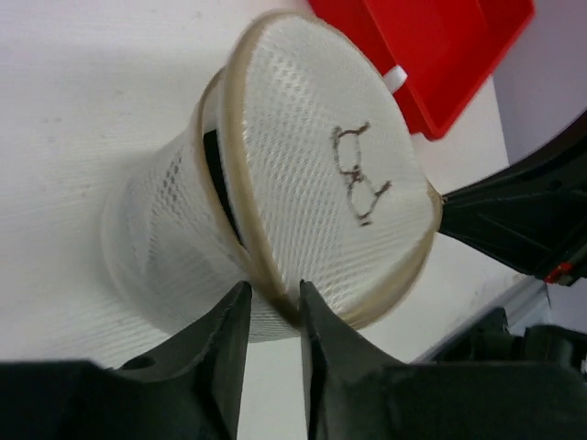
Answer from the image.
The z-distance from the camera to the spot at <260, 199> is 0.14 metres.
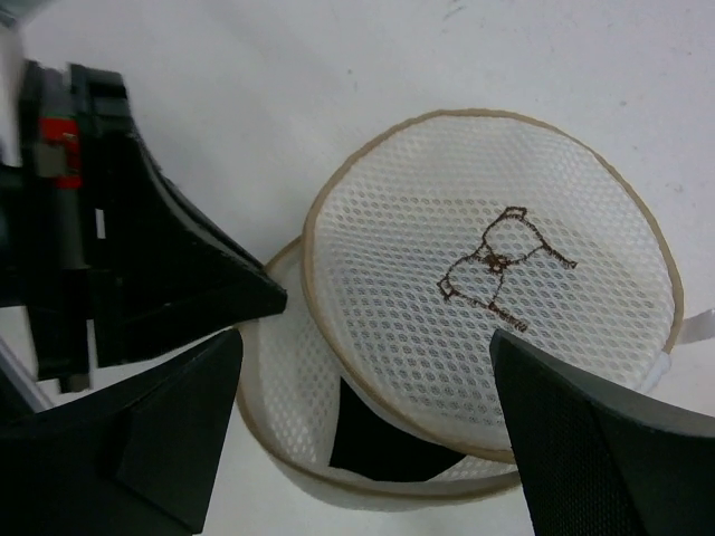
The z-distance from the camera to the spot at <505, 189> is 0.20 metres.
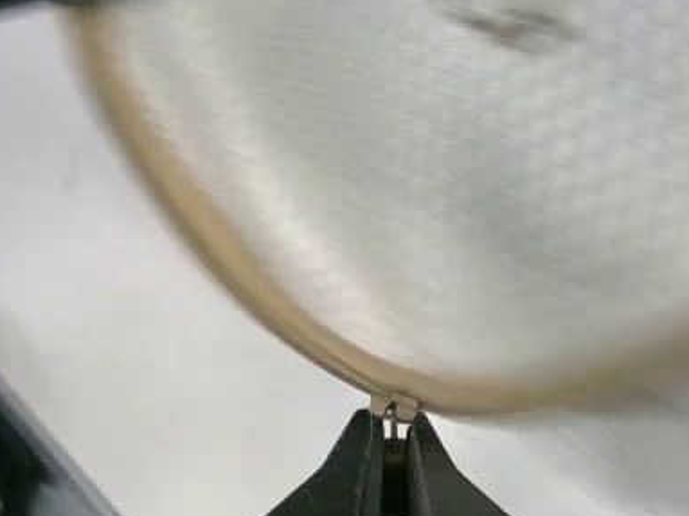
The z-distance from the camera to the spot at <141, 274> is 0.36 metres.
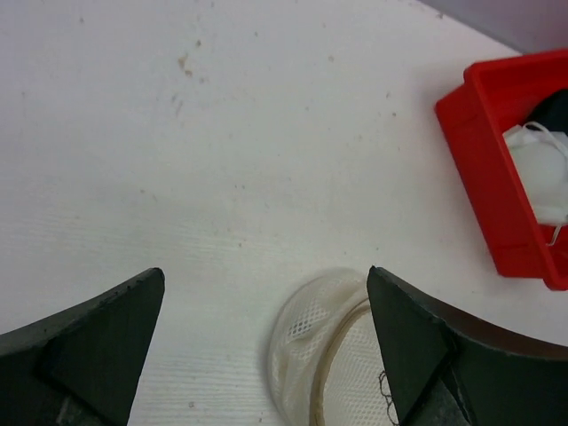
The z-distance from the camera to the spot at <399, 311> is 0.11 metres.
